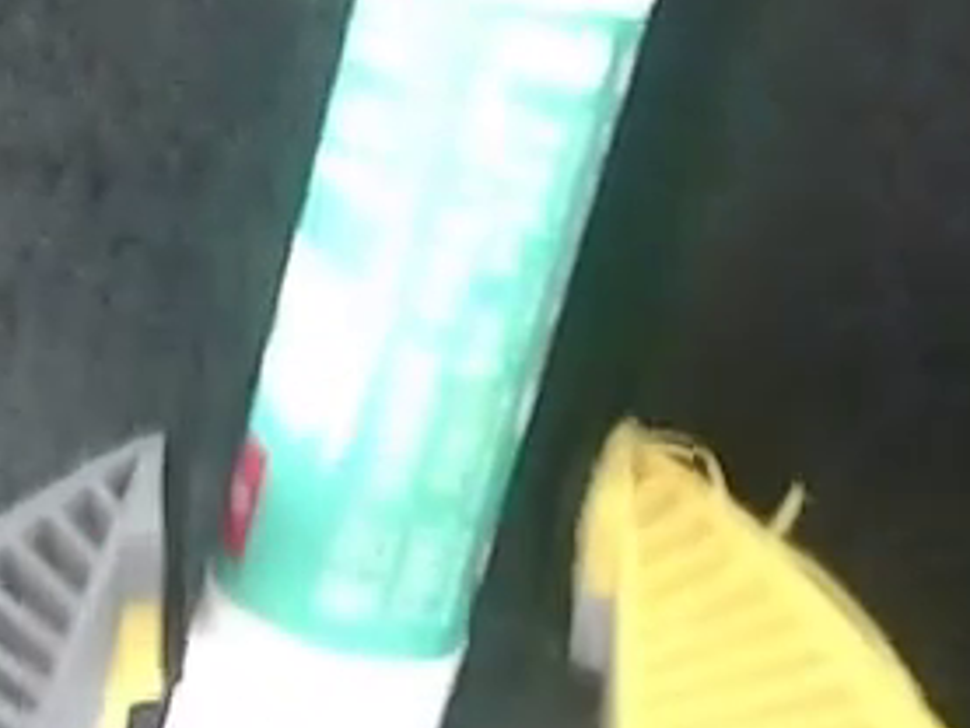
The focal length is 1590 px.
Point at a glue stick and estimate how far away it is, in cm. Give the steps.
Location: (463, 229)
Edges: (276, 309), (539, 381)
Span in pixels = √((539 − 276)² + (381 − 309)²) = 273 px
Physical span ≈ 2.2 cm
Distance = focal length × physical span ÷ span in pixels = 1590 × 2.2 ÷ 273 = 12.8 cm
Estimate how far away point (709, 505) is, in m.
0.113
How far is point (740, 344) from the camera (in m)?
0.135
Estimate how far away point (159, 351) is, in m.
0.149
